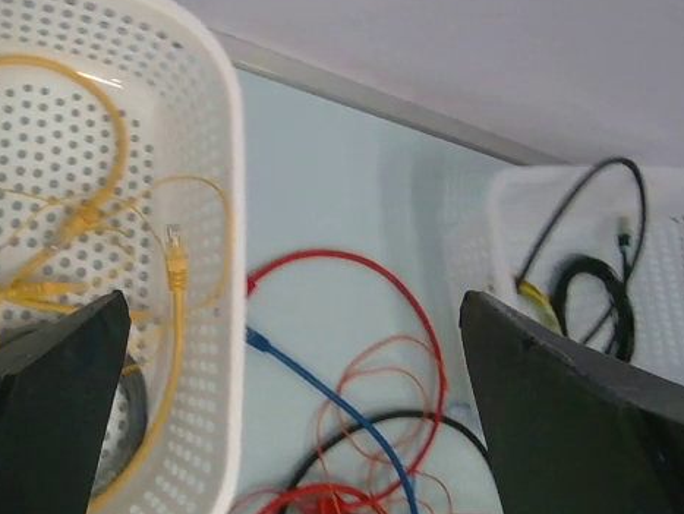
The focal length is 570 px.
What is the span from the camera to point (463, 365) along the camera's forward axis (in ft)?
1.816

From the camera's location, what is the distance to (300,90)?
0.509m

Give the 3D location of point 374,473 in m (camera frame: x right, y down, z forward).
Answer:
(0.026, 0.180, 0.482)

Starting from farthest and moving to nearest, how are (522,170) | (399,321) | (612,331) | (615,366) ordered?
(612,331) → (399,321) → (522,170) → (615,366)

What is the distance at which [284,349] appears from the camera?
0.457 m

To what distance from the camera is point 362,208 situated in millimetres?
522

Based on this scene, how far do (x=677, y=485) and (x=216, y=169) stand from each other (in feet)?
1.109

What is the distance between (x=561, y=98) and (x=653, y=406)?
0.549 m

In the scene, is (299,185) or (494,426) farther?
(299,185)

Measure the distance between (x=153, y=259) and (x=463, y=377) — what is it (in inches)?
12.31

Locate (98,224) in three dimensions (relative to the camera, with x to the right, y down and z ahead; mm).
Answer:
(-169, -22, 384)

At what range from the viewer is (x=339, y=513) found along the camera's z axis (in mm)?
447

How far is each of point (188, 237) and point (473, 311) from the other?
0.934 feet

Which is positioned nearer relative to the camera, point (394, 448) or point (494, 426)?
point (494, 426)

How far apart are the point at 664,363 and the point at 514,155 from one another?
296mm

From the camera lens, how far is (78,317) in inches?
4.76

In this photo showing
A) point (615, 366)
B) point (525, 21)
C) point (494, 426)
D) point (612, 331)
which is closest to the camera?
point (615, 366)

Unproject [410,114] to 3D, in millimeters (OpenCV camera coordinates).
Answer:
(69, -144, 582)

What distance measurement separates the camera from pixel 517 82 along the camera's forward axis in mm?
545

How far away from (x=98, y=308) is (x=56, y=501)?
4.2cm

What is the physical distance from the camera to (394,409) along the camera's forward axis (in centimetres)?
50.7

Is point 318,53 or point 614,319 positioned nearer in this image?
point 318,53

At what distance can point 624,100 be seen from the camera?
0.570 metres
